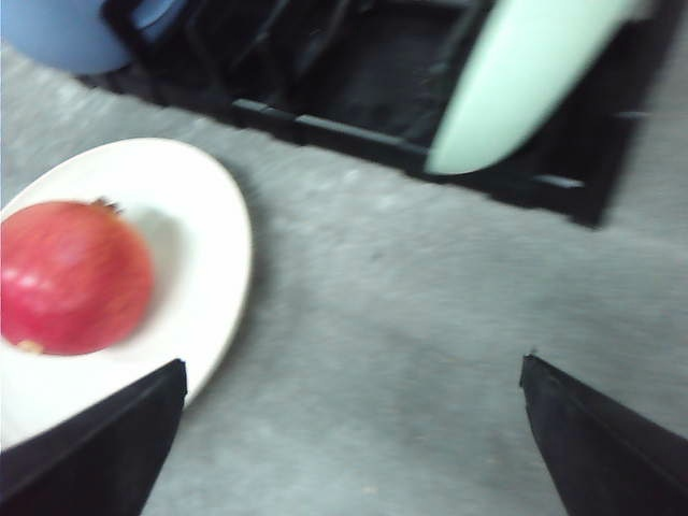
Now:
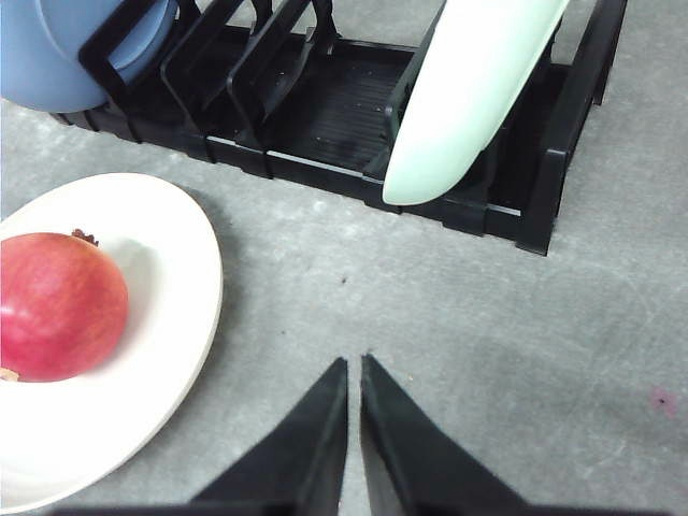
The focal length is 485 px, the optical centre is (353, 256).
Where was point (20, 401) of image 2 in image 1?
[46, 372]
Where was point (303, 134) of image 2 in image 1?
[335, 99]
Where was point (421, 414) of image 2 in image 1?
on the gripper
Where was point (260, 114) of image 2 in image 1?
[291, 76]
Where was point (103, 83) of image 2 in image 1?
[128, 42]
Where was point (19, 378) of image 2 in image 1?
[44, 351]
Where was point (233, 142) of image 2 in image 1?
[264, 105]
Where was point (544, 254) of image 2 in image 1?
[599, 230]
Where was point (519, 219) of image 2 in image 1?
[574, 192]
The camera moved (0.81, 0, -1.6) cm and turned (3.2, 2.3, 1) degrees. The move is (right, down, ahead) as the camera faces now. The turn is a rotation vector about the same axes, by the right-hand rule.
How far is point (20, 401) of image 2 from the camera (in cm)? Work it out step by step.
Match in image 1: (46, 372)
Lens distortion: small
Without the rotation = (46, 372) rotated by (-3.2, -2.3, -1) degrees = (15, 410)
Disparity in y = 410 - 401 = 9 px, too small to triangulate
Depth ≈ 28.4 cm
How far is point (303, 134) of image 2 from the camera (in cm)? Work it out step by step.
Match in image 1: (335, 99)
Lens distortion: small
Without the rotation = (335, 99) rotated by (-3.2, -2.3, -1) degrees = (313, 129)
Disparity in x = 313 - 303 = 10 px
Pixels from centre = 313 - 353 = -40 px
Depth = (focal length × move right - pixels from centre × move ahead) / disparity = (485 × 0.81 - (-40) × (-1.6)) / 10 = (392.85 - 64) / 10 = 328.85 / 10 = 32.9 cm
